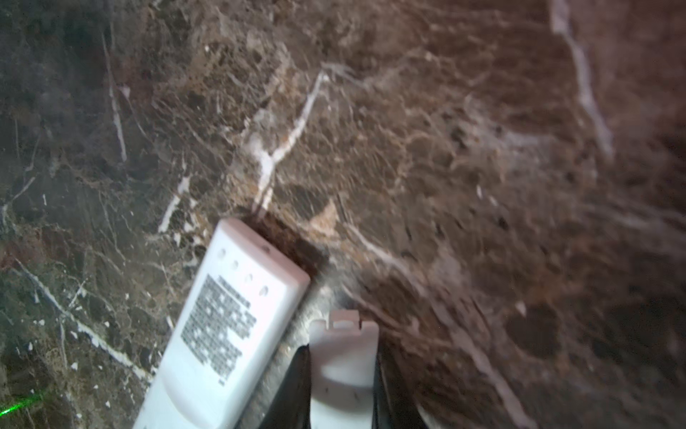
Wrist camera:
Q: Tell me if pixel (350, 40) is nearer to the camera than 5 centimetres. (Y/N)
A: N
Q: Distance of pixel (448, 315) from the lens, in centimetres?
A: 9.2 centimetres
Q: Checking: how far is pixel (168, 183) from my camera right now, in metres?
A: 0.145 metres
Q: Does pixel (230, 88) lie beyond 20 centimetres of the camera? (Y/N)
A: N
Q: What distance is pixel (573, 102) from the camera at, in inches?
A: 3.0 inches
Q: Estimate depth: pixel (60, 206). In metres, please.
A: 0.188 metres
